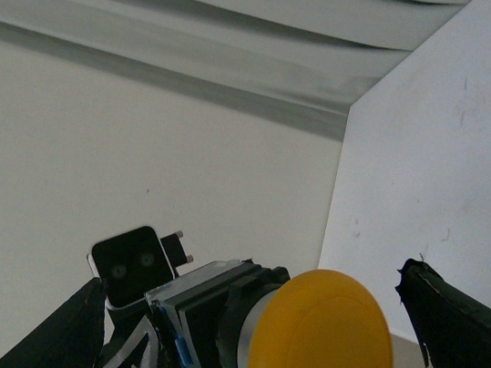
How far must the fingertips go to be at the yellow cap near [323, 348]? No need to be exact.
Answer: 3 cm
